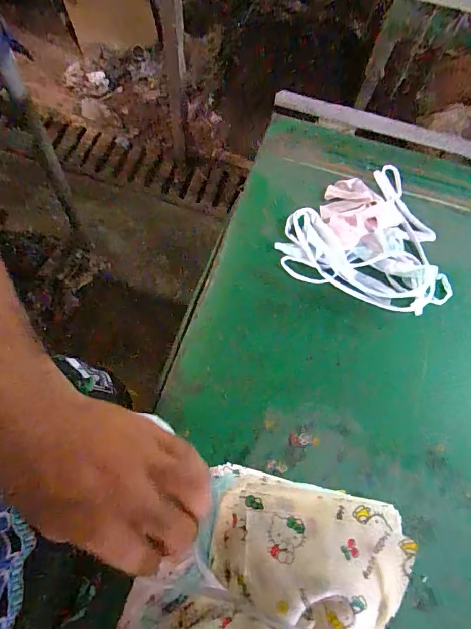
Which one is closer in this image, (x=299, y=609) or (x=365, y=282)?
(x=299, y=609)

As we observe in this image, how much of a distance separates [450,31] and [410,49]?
112 millimetres

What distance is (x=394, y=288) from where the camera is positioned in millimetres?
697

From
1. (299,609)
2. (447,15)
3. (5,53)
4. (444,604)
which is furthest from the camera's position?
(447,15)

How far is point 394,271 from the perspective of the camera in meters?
0.70

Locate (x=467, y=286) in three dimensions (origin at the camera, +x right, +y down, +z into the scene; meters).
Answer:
(0.401, -0.049, 0.700)

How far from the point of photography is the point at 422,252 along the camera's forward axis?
0.72 meters

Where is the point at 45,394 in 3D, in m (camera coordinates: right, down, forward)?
(-0.125, 0.052, 0.267)

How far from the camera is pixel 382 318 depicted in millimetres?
685

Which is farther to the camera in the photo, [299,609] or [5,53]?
[5,53]

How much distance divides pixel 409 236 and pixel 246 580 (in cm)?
64.0

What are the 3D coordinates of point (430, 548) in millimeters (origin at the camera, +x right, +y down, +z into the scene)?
(270, 325, 560)

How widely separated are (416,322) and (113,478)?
0.58m

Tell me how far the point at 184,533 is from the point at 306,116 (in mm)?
854

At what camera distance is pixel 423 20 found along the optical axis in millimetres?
989

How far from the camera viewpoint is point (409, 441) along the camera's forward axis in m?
0.60

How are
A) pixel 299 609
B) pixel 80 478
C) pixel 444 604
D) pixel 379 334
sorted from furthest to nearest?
pixel 379 334 > pixel 444 604 > pixel 299 609 > pixel 80 478

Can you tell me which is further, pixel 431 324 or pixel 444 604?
pixel 431 324

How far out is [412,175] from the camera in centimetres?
80.3

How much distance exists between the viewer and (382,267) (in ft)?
2.31

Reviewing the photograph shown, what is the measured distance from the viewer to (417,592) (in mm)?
537

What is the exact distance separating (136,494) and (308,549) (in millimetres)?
121

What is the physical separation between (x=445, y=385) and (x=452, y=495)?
0.517ft
